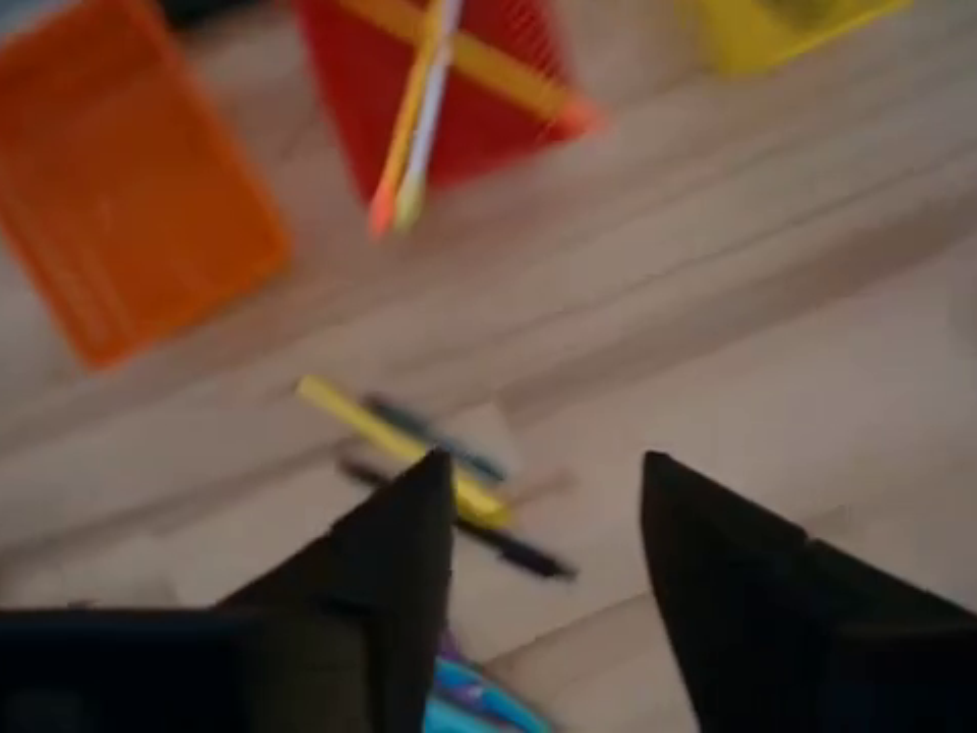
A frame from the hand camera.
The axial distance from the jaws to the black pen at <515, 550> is 21.7 cm.
